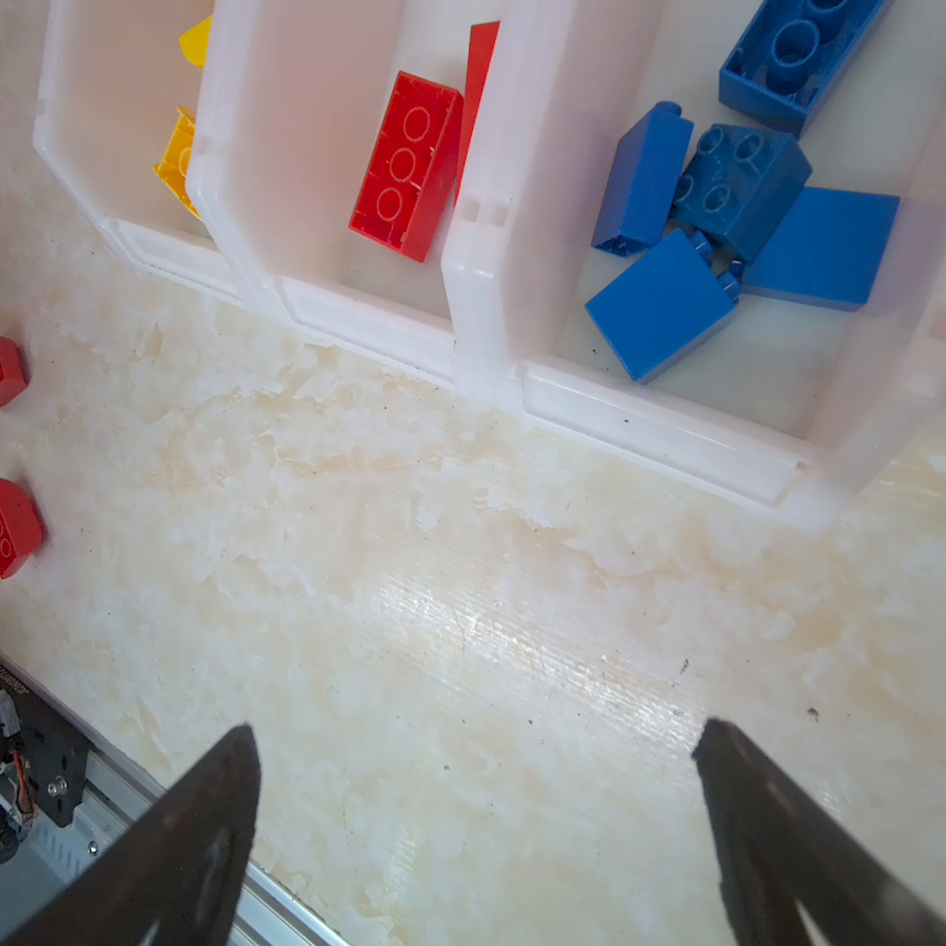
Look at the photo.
If a pan meant to centre the blue brick @ (742, 182) went the right way but far too far, which edge of the view would the blue brick @ (742, 182) drift toward, right or left? Answer in JSON.
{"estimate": "left"}
Taking x to grow rightward, would the offset dx = x_object - x_centre for the blue lego @ (653, 149) be negative or positive? Answer in JSON.
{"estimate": "positive"}
